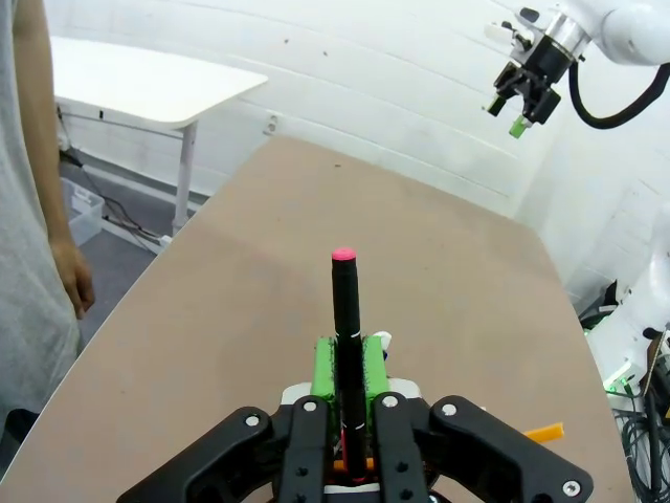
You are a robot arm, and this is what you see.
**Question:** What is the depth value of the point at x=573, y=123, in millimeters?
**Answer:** Maybe 1353 mm.

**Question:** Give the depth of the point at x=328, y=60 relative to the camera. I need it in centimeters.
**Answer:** Its depth is about 144.7 cm.

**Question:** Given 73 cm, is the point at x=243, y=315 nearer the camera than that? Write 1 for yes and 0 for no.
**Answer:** 1

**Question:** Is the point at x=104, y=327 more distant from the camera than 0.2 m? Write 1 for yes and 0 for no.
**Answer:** 1

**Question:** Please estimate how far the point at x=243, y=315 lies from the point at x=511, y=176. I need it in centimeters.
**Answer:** About 159.4 cm, straight-line.

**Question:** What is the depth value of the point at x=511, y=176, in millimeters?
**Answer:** 1588 mm.

